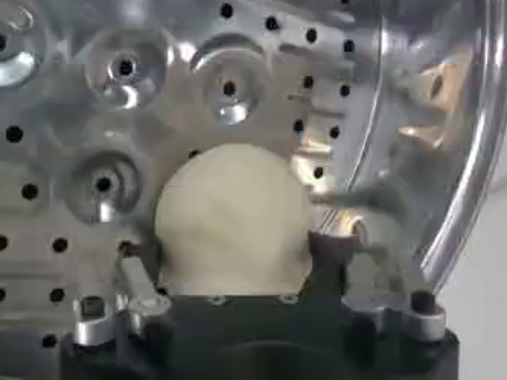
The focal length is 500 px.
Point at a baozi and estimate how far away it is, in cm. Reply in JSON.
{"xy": [233, 215], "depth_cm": 20.2}
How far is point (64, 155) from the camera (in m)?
0.206
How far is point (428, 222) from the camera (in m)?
0.219
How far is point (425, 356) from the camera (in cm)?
11.7
